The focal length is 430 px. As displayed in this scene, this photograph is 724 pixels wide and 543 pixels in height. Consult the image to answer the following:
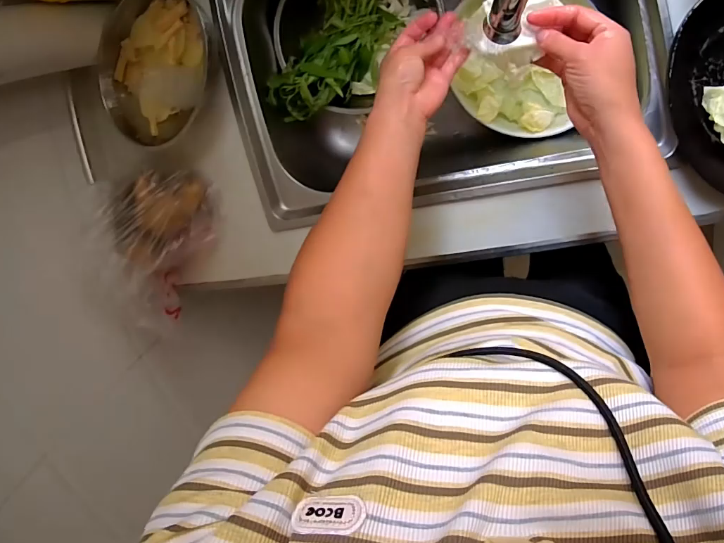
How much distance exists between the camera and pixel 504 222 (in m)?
0.514

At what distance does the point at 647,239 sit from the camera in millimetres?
275

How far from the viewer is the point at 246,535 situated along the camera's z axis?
17.2cm

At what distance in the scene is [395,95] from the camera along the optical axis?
1.312ft

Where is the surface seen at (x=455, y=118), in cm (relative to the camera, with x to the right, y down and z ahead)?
(14.1, -23.7, 62.5)

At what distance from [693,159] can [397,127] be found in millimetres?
366

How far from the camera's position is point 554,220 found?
1.631 feet

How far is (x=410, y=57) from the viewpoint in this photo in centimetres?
40.0

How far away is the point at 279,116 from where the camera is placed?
604 mm

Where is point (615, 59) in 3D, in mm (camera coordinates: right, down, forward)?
(186, -159, 253)

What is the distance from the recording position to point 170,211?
58.6cm

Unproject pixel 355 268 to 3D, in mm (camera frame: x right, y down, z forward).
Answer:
(-5, -2, 360)

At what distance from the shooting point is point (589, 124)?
0.289 m

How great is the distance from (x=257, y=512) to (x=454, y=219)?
43.0cm
